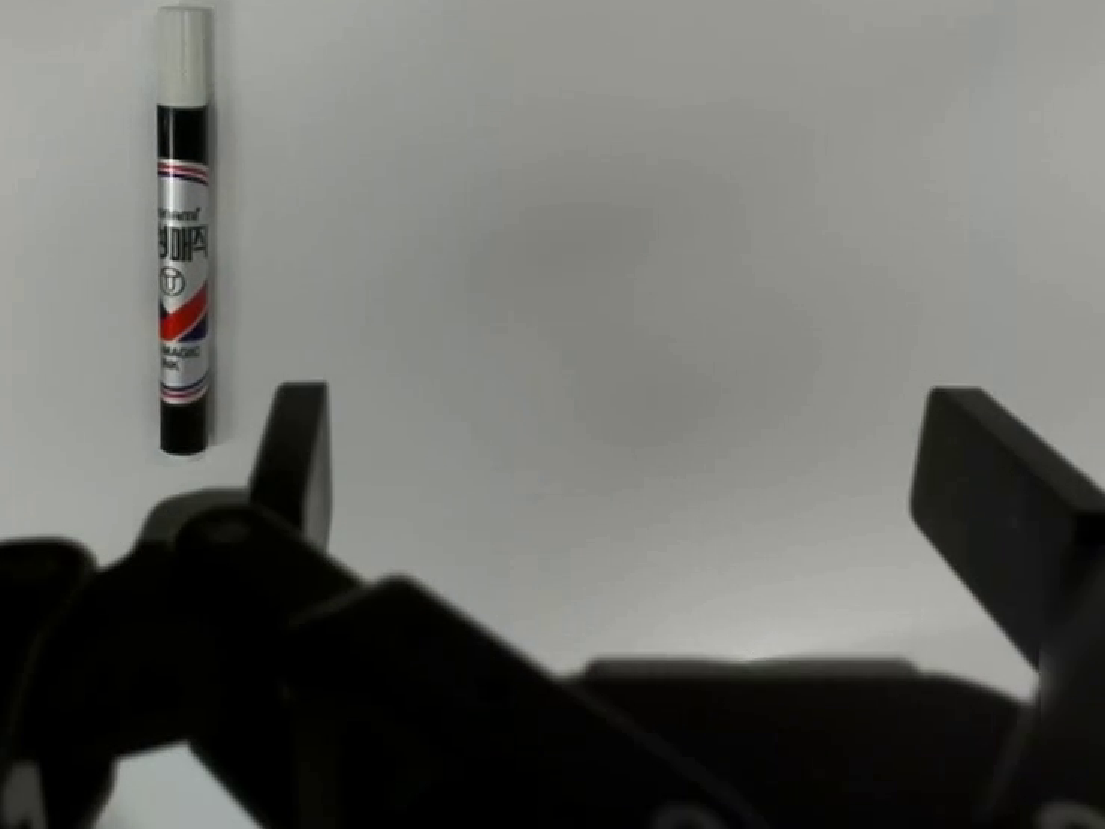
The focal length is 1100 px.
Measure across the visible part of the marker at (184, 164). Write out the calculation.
Actual size ≈ 14.5 cm
Edge pixels: (183, 8), (186, 454)
Size in pixels = √((186 - 183)² + (454 - 8)²) = 446 px
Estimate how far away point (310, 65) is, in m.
0.336
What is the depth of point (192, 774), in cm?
42.8
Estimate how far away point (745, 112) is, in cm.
33.3
